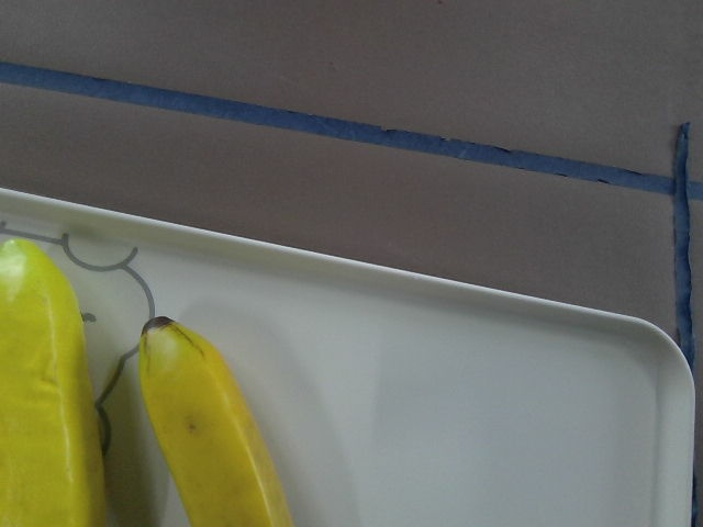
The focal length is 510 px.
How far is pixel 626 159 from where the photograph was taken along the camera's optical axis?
272 mm

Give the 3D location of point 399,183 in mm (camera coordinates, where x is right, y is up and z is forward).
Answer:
(23, 40, 249)

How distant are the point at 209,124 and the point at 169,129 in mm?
18

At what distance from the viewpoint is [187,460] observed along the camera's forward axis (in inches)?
7.10

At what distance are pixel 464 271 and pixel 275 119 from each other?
0.12m

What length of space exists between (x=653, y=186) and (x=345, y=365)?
0.19 m

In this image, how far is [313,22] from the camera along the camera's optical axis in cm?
25.8

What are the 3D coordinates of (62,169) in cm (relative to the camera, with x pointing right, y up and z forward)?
(-12.8, 4.3, 22.6)

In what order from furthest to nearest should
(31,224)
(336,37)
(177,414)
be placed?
(336,37) > (31,224) > (177,414)

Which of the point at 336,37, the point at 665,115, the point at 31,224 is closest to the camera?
the point at 31,224

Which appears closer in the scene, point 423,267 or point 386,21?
point 423,267

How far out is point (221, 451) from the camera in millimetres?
181

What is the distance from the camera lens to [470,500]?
0.742 feet

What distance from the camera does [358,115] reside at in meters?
0.25

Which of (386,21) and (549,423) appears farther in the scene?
(386,21)

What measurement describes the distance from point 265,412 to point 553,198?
0.18 m

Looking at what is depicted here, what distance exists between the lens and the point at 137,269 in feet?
0.73

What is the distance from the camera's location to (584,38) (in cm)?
28.2

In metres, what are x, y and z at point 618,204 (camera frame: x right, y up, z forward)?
(0.139, 0.032, 0.266)

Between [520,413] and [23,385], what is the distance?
203mm

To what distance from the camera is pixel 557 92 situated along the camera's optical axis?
0.894ft

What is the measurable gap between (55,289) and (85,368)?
3.3cm

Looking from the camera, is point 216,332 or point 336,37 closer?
point 216,332
